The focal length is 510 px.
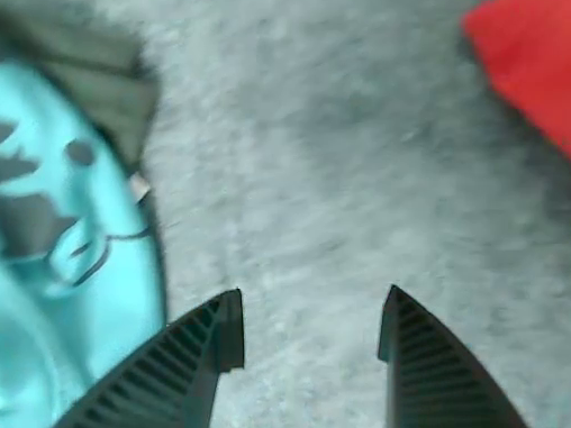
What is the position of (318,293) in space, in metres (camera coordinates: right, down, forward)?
(0.013, 0.031, 0.198)

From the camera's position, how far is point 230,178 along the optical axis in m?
0.193

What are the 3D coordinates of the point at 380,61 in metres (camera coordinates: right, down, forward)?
(0.034, -0.054, 0.182)

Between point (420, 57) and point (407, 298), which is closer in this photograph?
point (407, 298)

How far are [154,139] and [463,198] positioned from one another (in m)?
0.117

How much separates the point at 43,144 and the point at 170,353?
0.097 m

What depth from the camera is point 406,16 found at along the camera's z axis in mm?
179

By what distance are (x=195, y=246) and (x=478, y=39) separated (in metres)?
0.127

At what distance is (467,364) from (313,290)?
0.102 meters

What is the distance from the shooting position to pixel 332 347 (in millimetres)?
201

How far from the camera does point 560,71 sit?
0.177 meters

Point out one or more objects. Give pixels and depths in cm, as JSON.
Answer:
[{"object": "teal shirt", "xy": [6, 285], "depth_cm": 15.6}]

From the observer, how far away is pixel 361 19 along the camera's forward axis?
180mm

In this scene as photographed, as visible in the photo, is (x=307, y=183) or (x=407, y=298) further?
(x=307, y=183)

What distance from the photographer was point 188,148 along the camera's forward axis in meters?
0.192

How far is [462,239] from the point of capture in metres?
0.190

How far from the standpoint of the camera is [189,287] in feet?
0.662
